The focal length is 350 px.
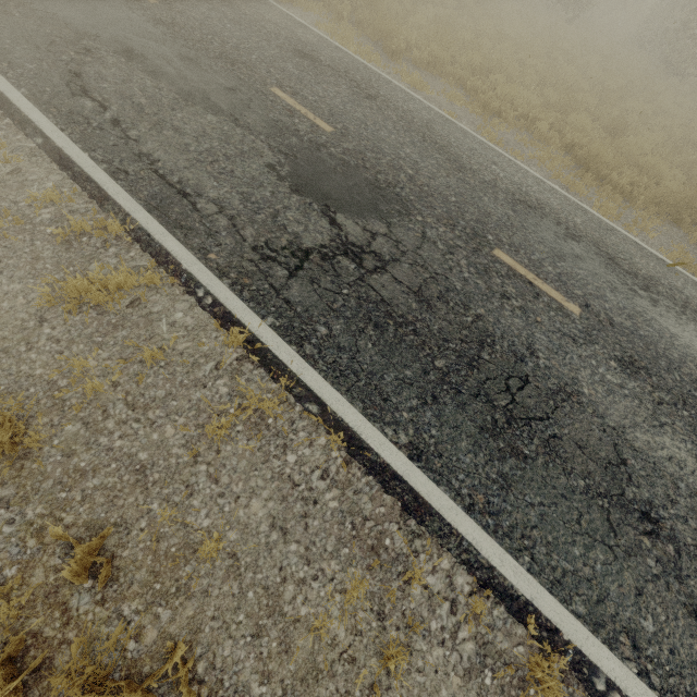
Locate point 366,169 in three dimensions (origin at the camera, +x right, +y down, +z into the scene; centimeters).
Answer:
(29, -292, 568)

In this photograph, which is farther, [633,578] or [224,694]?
[633,578]

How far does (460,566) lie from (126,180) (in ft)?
18.5

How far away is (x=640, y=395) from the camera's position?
14.5 feet

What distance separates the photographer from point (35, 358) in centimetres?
311

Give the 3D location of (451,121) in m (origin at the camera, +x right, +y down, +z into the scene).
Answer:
(2.34, -5.17, 7.94)

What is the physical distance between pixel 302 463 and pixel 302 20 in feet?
38.9

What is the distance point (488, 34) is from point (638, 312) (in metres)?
13.1

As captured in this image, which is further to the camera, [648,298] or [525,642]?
[648,298]

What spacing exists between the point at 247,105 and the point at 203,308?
4213 mm

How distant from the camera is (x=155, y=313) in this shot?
363cm

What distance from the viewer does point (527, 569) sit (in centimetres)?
303

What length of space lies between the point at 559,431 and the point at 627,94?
16957 millimetres

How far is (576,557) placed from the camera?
3172 millimetres

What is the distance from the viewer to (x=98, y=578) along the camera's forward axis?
2.44m

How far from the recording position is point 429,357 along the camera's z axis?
3955mm

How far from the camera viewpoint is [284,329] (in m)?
3.74

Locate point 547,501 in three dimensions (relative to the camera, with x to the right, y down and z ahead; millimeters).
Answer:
(1927, 1484, 3379)

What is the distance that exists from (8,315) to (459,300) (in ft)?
15.8

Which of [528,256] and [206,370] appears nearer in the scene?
[206,370]

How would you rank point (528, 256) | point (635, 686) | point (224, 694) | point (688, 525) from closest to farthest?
point (224, 694)
point (635, 686)
point (688, 525)
point (528, 256)

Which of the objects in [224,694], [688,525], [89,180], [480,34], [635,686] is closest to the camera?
[224,694]

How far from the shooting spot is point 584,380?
4.31 meters
